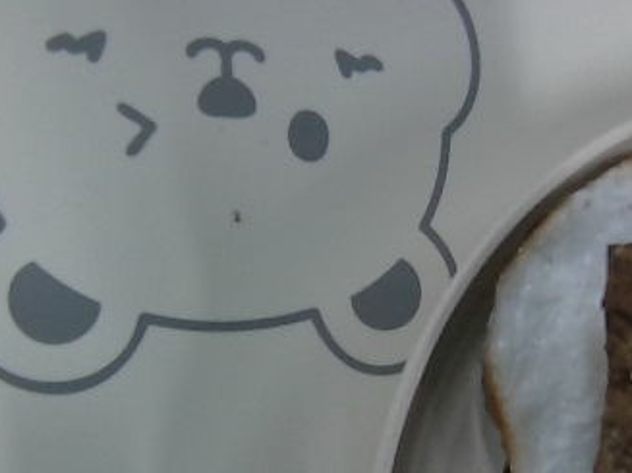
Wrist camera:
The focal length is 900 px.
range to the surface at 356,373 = 0.197 metres
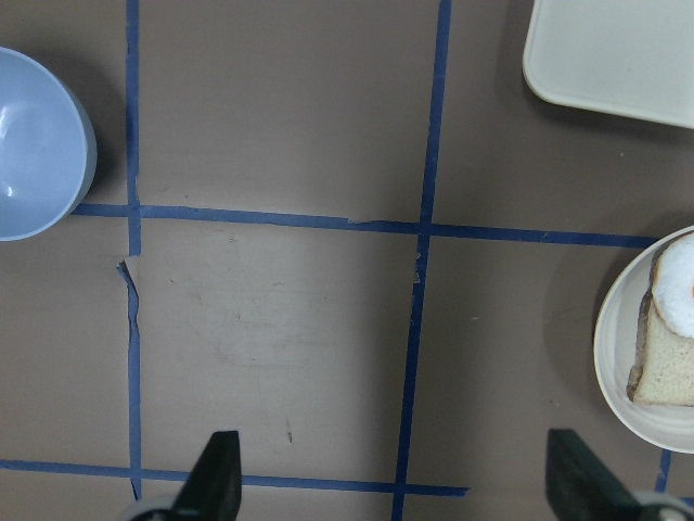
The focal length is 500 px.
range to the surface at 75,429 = 0.445 metres
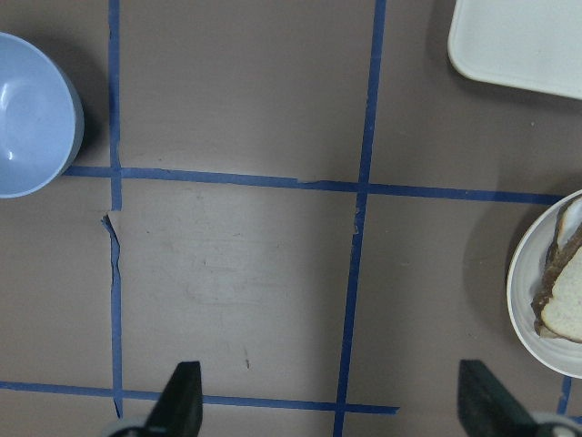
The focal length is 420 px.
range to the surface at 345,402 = 0.453 metres
